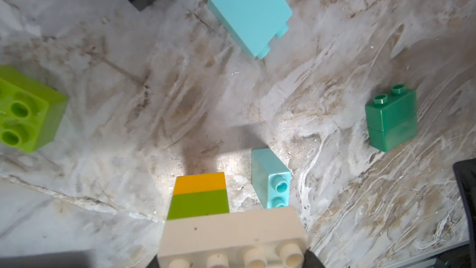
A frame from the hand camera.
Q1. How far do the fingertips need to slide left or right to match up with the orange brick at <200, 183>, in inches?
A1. Left 0.8 in.

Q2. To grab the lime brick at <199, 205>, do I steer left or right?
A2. Left.

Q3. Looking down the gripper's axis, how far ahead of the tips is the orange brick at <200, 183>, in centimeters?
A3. About 3.7 cm.

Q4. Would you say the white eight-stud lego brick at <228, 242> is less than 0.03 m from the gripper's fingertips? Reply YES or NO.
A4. YES.

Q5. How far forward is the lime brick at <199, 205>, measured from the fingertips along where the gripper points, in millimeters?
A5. About 18 mm.

